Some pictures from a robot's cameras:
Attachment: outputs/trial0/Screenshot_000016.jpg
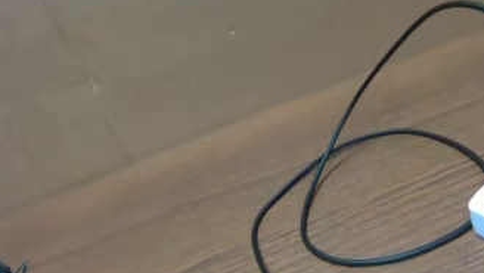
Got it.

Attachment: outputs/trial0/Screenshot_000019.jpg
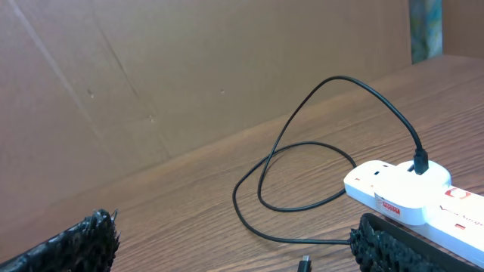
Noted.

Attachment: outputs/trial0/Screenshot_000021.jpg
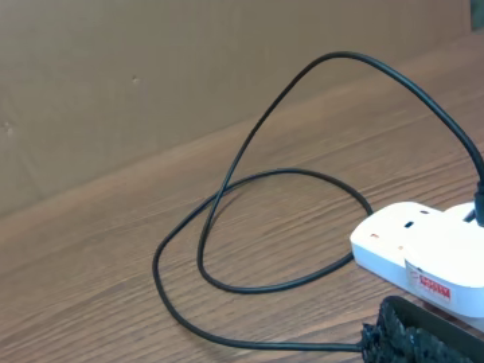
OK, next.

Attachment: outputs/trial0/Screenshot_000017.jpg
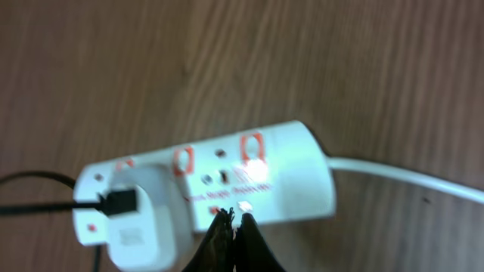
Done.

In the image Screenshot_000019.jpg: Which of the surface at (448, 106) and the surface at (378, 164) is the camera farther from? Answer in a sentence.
The surface at (448, 106) is the more distant one.
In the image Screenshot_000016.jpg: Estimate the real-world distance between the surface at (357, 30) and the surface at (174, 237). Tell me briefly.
approx 0.350 m
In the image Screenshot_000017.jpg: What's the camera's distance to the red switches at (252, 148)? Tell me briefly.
Somewhere near 0.179 m.
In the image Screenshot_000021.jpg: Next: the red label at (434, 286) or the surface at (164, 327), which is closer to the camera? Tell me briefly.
The red label at (434, 286), I think.
